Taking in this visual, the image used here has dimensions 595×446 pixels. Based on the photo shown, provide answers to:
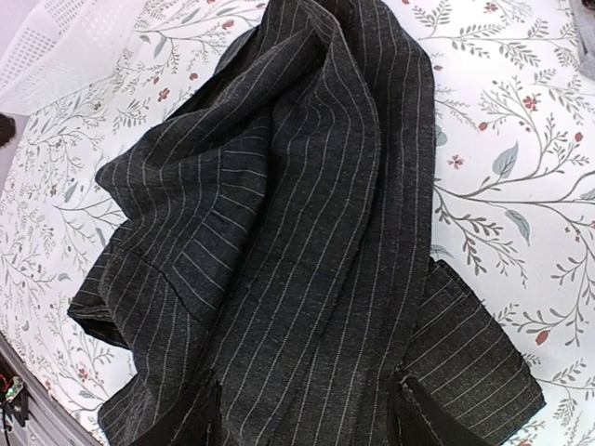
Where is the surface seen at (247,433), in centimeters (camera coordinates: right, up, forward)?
(-2.7, -11.1, 13.9)

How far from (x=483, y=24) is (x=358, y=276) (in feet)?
0.813

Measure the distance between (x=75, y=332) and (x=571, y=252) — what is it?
0.450m

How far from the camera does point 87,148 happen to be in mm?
324

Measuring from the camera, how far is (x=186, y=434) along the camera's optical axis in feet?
0.197

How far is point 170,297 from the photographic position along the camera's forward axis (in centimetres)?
17.9

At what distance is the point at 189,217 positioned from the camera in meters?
0.199

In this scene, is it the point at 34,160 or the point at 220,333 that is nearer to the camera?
the point at 220,333

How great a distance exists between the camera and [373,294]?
0.169 meters

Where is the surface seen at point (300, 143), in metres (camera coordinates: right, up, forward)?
(0.001, 0.051, 0.205)

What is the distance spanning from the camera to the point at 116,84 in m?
0.337

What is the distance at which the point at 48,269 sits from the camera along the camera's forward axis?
0.303m

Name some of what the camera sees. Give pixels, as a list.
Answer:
- white mesh basket (56, 47)

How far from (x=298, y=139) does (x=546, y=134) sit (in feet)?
0.611

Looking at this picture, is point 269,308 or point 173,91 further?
point 173,91

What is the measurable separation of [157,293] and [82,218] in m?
0.195

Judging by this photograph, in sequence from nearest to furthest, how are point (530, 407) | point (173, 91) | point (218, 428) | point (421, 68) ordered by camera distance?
point (218, 428) < point (530, 407) < point (421, 68) < point (173, 91)

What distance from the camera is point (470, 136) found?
19.8cm
